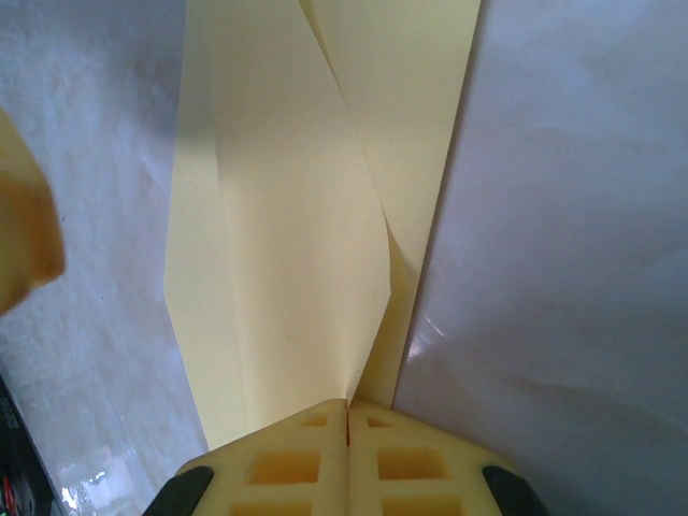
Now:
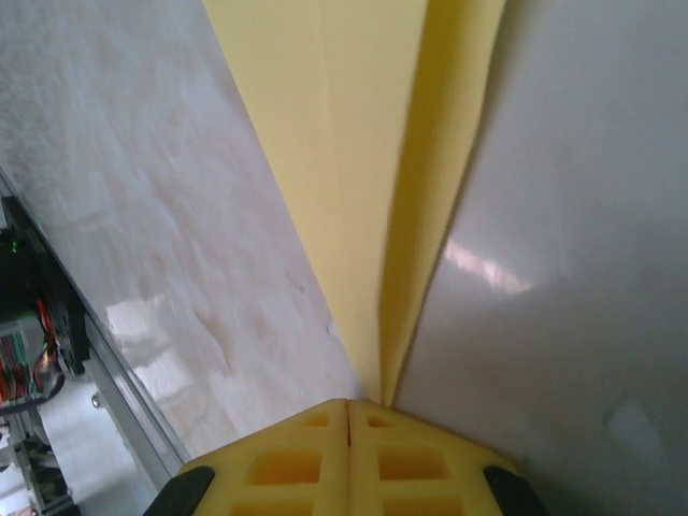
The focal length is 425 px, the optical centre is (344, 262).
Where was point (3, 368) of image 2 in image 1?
out of view
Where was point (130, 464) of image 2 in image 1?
out of view
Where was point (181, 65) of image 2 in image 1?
[170, 403]
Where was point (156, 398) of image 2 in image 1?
out of view
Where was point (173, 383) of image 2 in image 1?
out of view
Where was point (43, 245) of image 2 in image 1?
[16, 417]
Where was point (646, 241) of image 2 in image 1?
out of view
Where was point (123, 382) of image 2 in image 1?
out of view
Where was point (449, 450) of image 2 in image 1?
on the gripper
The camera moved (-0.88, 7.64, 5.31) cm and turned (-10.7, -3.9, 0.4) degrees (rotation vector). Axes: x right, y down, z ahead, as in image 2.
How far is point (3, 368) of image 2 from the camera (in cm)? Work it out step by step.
Match in image 1: out of view, so can't triangulate
Estimated depth ≈ 65.3 cm
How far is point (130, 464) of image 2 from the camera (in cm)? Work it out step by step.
Match in image 1: out of view, so can't triangulate
Estimated depth ≈ 28.2 cm
